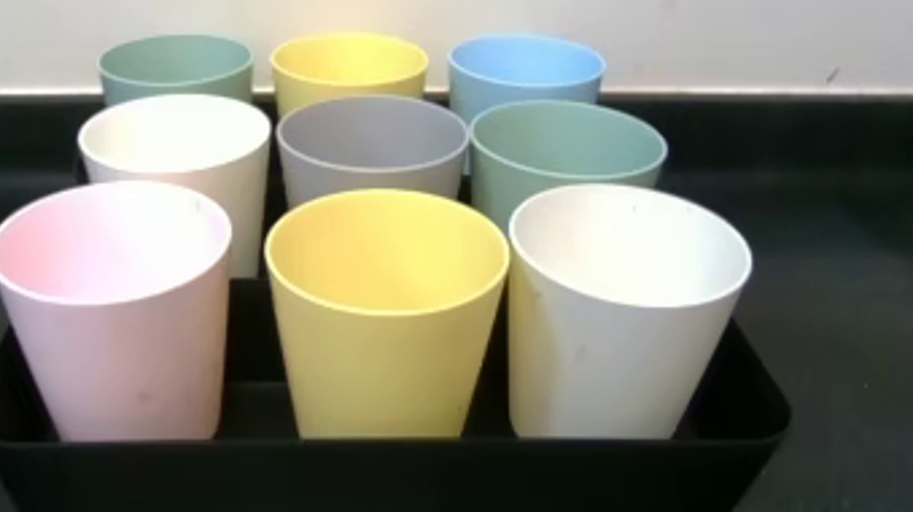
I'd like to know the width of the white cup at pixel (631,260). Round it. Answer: ~6 cm
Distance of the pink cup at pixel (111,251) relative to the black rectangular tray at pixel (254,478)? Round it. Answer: ~10 cm
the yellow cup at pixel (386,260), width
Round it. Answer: ~6 cm
